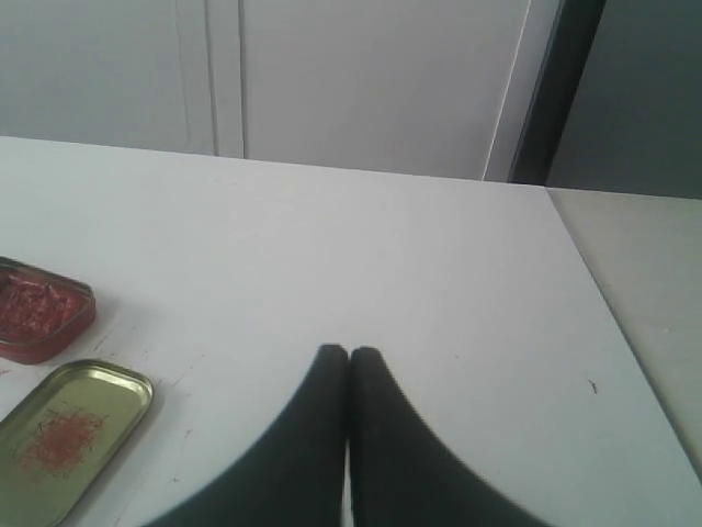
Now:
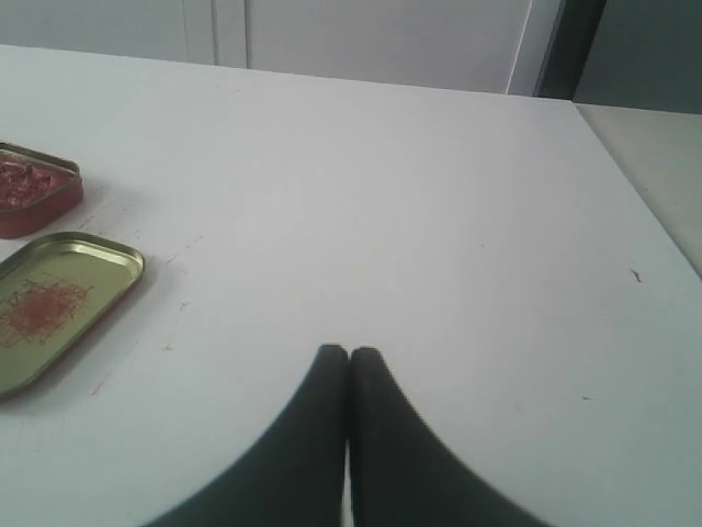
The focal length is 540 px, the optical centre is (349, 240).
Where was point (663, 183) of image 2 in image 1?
[624, 279]
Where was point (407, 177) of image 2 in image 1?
[390, 279]
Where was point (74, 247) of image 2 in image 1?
[90, 373]
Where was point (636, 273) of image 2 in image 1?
[594, 384]
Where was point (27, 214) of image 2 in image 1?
[48, 342]
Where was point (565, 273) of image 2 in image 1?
[529, 385]
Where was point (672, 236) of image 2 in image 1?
[629, 339]
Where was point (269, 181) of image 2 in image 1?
[264, 289]
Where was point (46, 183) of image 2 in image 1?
[63, 304]
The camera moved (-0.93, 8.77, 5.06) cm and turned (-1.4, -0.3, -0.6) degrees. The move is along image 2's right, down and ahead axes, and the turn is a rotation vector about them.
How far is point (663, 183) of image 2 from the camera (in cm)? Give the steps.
Match in image 1: (624, 279)
Lens distortion: small
Corrected for the turn = (624, 279) rotated by (1.4, 0.3, 0.6) degrees = (627, 269)
Disparity in y = 269 - 183 = 86 px
Pixels from centre = 269 - 240 = 29 px
Depth = (focal length × move down - pixels from centre × move ahead) / disparity = (540 × 8.77 - 29 × 5.06) / 86 = (4735.8 - 146.74) / 86 = 4589.06 / 86 = 53.4 cm
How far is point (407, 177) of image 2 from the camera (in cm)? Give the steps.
Match in image 1: (390, 279)
Lens distortion: small
Corrected for the turn = (390, 279) rotated by (1.4, 0.3, 0.6) degrees = (392, 266)
Disparity in y = 266 - 177 = 89 px
Pixels from centre = 266 - 240 = 26 px
Depth = (focal length × move down - pixels from centre × move ahead) / disparity = (540 × 8.77 - 26 × 5.06) / 89 = (4735.8 - 131.56) / 89 = 4604.24 / 89 = 51.7 cm
